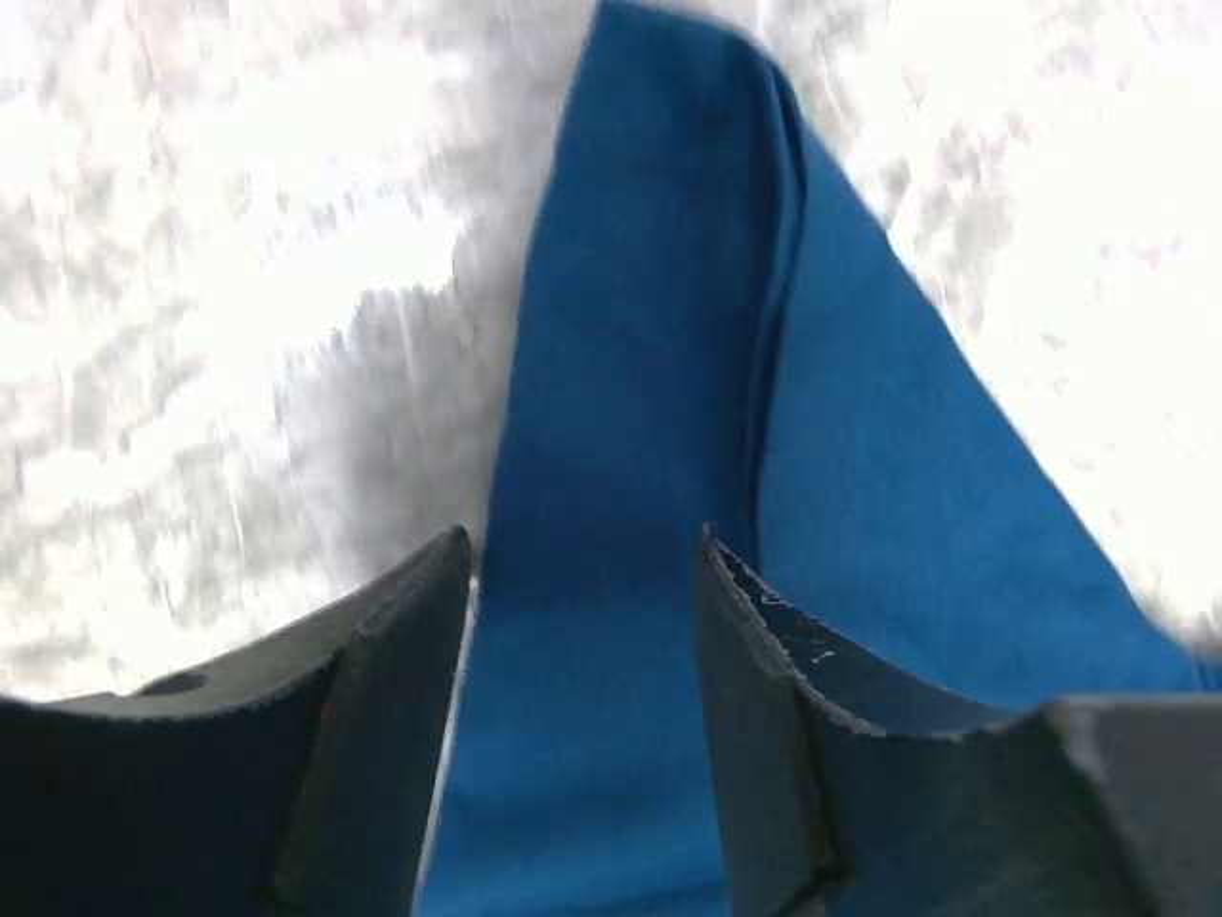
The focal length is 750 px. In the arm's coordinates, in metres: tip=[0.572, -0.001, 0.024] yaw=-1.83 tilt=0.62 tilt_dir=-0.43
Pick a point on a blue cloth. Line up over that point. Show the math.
Blue cloth: pixel (736, 363)
Spot straight below the gripper: (576, 541)
Error right in the image ≈ 0.031 m
Error up in the image ≈ 0.037 m
Image right, in the arm's axes = (cos(yaw), sin(yaw)) = (cos(-1.83), sin(-1.83)) = (-0.256, -0.967)
Image up, in the arm's axes = (-sin(yaw), cos(yaw)) = (0.967, -0.256)
Move = error right * image right + error up * image up = 0.031 * (-0.256, -0.967) + 0.037 * (0.967, -0.256) = (0.028, -0.039) m
Goal = tip + move = (0.572, -0.001) + (0.028, -0.039) = (0.600, -0.040) m
Distance to move = sqrt(0.028^2 + (-0.039)^2) = 0.048 m
Lined up before the move (within 0.02 m)? 0.048 >= 0.02, so no
